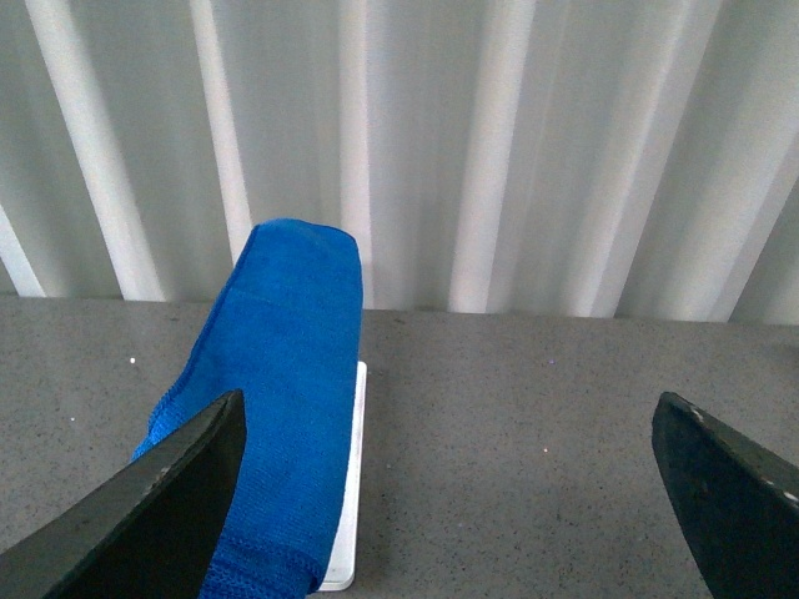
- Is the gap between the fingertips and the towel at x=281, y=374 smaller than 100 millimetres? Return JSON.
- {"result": false}
